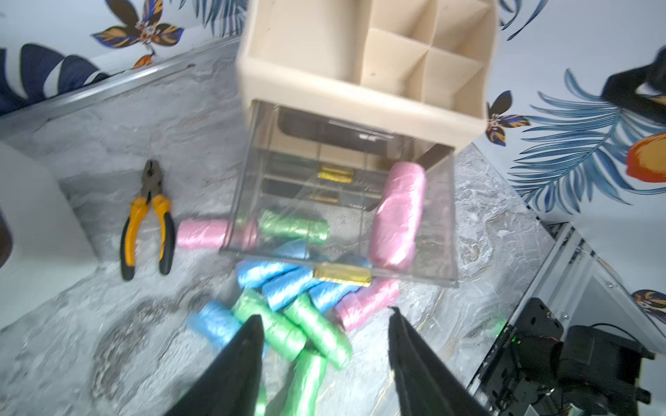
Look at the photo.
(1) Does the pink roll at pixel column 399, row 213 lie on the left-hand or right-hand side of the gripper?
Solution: right
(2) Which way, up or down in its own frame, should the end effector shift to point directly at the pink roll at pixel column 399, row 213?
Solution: down
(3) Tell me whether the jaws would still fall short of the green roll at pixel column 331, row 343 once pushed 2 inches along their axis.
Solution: yes
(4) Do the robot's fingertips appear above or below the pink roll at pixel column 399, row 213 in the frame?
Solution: below
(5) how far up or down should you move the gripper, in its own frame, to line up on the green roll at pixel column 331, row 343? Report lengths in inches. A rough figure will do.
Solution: down 9 inches
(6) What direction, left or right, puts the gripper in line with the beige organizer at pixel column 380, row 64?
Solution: right
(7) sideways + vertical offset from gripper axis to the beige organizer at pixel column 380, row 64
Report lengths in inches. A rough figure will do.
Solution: right 2 inches; up 4 inches
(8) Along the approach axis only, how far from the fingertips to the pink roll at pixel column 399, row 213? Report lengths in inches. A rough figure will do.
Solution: around 5 inches
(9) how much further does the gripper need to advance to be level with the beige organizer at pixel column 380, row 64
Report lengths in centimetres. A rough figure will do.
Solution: around 18 centimetres
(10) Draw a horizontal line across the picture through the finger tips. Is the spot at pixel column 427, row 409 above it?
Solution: no
